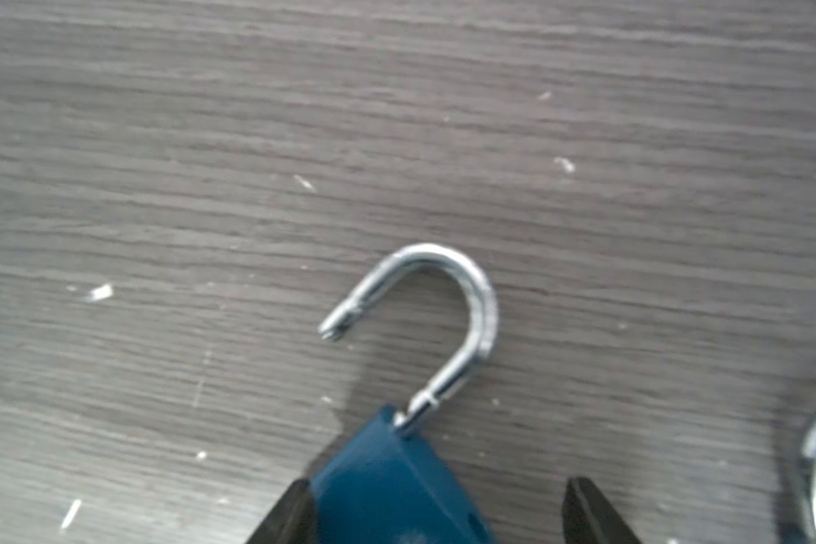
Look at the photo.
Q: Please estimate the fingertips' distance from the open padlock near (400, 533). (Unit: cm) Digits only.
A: 1.1
